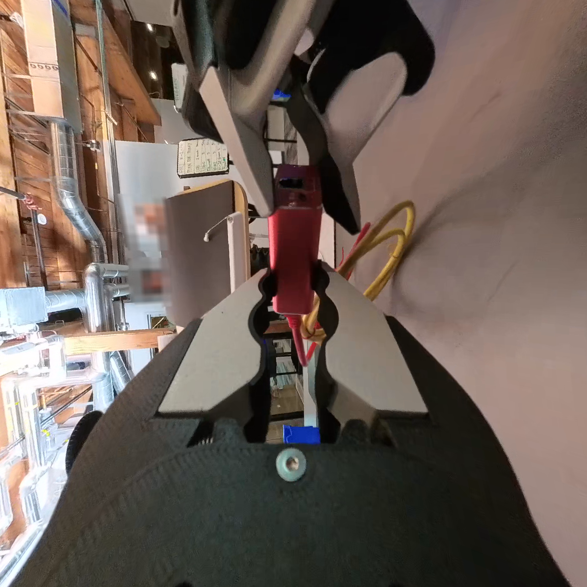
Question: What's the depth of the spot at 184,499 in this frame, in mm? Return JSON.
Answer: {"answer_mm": 45}

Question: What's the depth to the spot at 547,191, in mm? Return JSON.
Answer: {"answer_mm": 128}

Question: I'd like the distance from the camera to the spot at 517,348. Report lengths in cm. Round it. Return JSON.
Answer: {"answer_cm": 15}

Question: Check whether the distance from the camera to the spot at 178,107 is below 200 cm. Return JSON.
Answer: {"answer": true}

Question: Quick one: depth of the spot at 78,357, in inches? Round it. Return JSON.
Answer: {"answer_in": 115}

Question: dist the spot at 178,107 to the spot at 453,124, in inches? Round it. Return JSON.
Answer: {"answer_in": 72}

